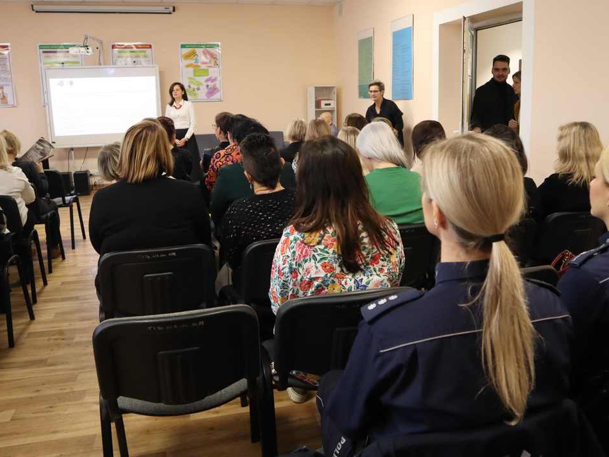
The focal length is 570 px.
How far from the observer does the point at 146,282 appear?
2.33 metres

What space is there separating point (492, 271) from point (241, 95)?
870cm

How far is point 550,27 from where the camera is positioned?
4184 millimetres

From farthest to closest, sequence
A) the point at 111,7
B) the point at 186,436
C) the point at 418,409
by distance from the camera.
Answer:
the point at 111,7 > the point at 186,436 > the point at 418,409

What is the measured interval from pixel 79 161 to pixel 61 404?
709 centimetres

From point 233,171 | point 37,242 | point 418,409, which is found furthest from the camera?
point 37,242

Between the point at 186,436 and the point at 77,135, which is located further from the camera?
the point at 77,135

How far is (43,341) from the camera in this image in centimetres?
326

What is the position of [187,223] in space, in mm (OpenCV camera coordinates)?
(-524, -22, 2602)

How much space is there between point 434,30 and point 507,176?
554 centimetres

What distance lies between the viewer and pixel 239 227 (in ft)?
7.81

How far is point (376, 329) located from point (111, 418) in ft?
3.42

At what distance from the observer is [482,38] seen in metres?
6.67

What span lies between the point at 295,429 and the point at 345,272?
32.3 inches

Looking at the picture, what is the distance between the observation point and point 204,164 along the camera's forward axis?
203 inches

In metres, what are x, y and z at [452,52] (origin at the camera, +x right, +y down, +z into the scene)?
(1.57, -1.87, 6.02)

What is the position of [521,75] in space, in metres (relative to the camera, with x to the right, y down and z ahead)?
(1.78, -1.25, 4.63)

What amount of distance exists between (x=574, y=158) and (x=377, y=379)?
7.88 ft

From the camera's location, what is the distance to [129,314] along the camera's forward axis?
2.41m

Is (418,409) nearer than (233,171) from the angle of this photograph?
Yes

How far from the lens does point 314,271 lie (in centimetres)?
183

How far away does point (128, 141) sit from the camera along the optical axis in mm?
2610

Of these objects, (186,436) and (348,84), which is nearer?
(186,436)
